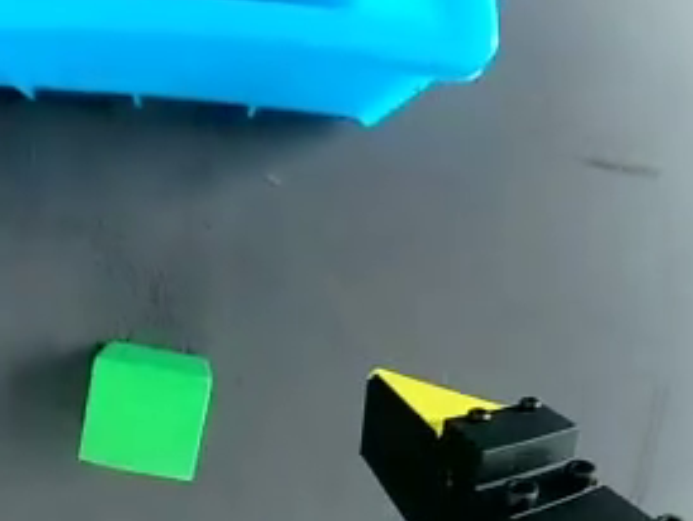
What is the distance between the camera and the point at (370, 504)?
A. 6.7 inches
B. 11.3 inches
A
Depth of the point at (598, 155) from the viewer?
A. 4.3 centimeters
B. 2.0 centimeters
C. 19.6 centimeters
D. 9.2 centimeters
C
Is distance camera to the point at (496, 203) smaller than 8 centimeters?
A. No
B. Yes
A
